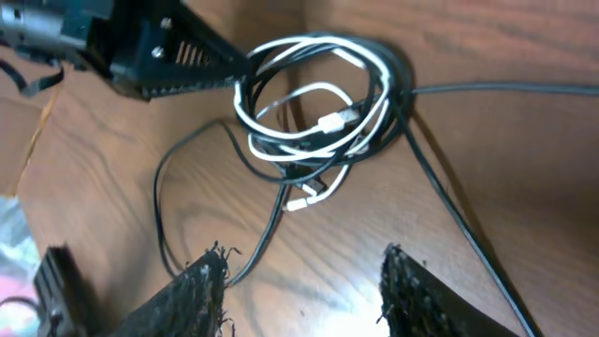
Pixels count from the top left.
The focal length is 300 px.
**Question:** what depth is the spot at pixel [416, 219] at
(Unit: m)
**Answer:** 0.187 metres

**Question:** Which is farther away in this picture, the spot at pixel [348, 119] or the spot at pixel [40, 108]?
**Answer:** The spot at pixel [40, 108]

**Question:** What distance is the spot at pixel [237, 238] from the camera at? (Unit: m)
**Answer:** 0.267 metres

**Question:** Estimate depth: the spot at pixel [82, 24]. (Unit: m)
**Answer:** 0.161 metres

